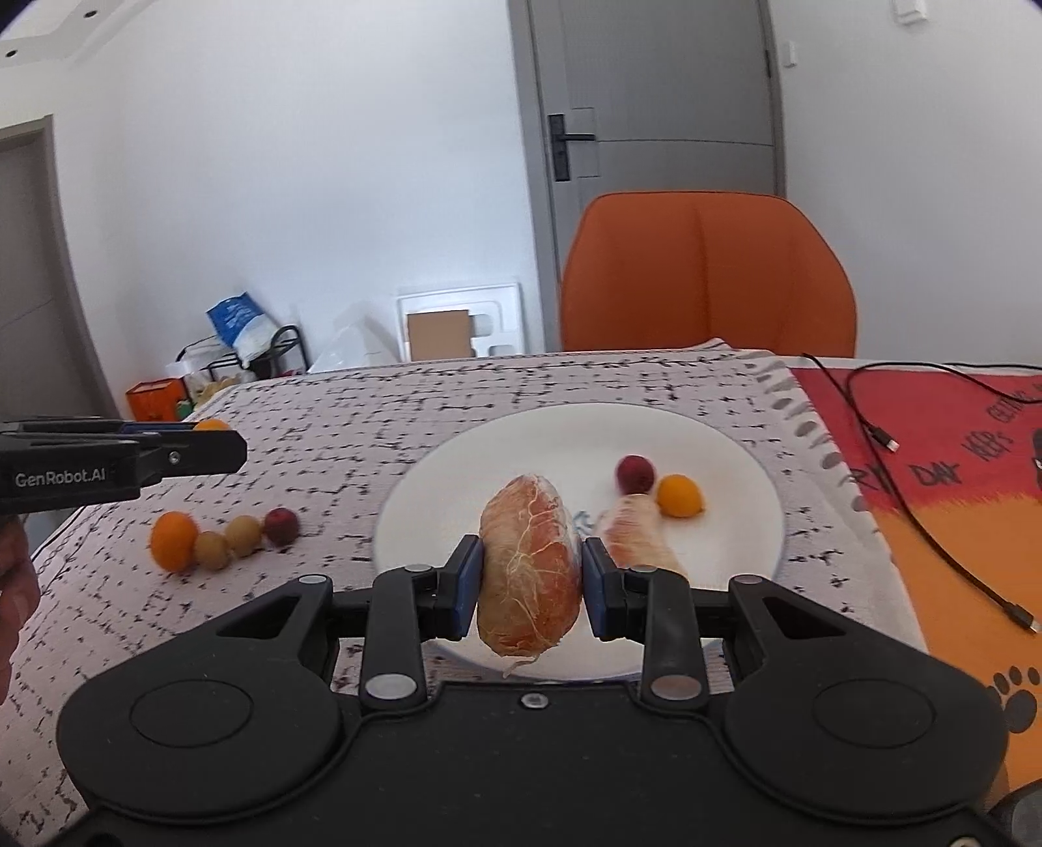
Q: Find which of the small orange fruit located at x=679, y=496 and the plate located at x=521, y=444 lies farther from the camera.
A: plate
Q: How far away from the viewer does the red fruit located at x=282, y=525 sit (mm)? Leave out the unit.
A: 281
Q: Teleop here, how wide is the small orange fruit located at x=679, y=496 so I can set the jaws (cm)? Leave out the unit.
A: 2.6
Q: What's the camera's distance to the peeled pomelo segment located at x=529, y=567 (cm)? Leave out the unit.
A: 12.5
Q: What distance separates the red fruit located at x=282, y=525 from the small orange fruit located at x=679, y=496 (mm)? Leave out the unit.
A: 245
